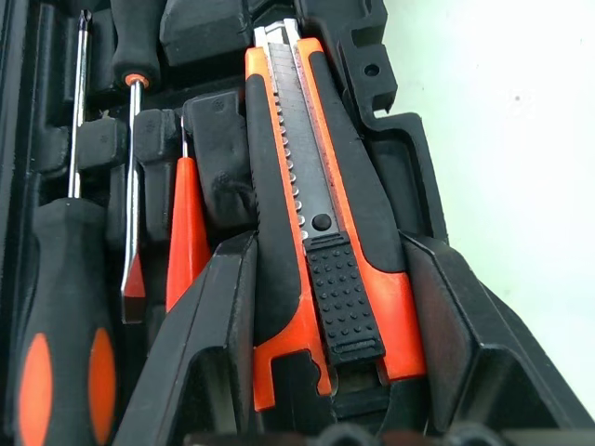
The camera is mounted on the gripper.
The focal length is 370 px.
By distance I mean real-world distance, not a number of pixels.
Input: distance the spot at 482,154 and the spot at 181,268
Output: 113 mm
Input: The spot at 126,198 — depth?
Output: 129 mm
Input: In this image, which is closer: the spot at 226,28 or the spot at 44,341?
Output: The spot at 44,341
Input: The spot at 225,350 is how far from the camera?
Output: 63 mm
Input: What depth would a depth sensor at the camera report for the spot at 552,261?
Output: 122 mm
